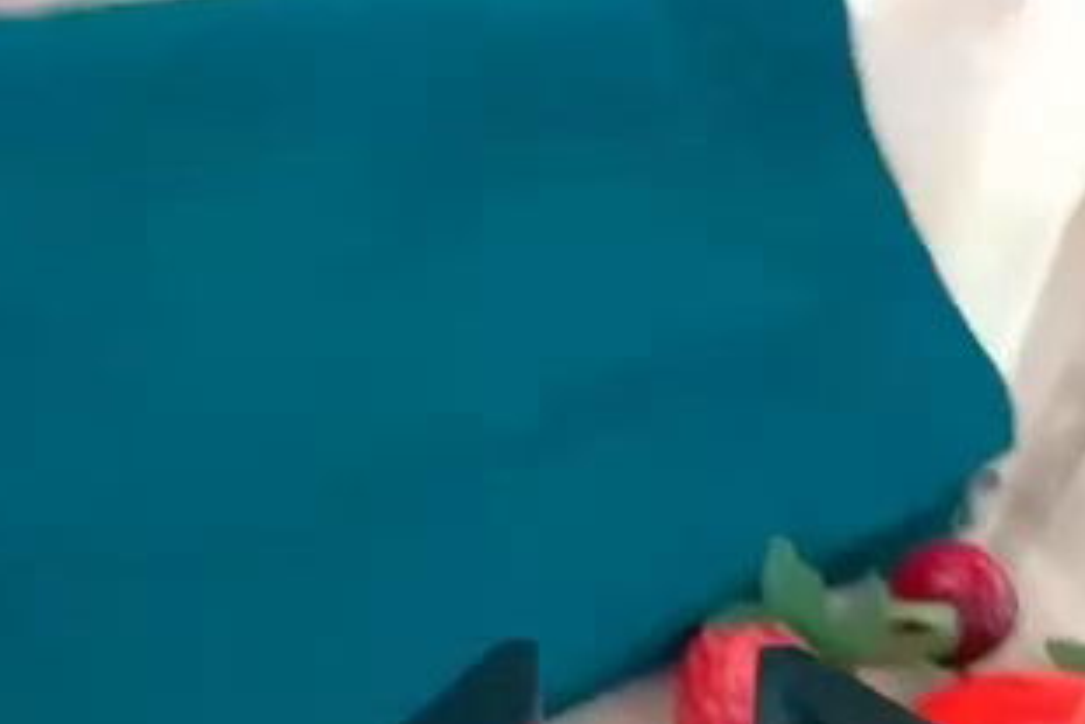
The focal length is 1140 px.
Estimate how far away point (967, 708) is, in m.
0.183
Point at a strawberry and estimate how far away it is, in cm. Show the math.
Position in the image: (953, 575)
Edges: (921, 546), (999, 644)
Apparent size = sqrt((999 - 921)**2 + (644 - 546)**2) = 125 px
Actual size ~ 2.2 cm
Depth = focal length * actual size / apparent size = 1140 * 2.2 / 125 = 20.1 cm
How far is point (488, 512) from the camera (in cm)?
16.7
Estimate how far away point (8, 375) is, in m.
0.140
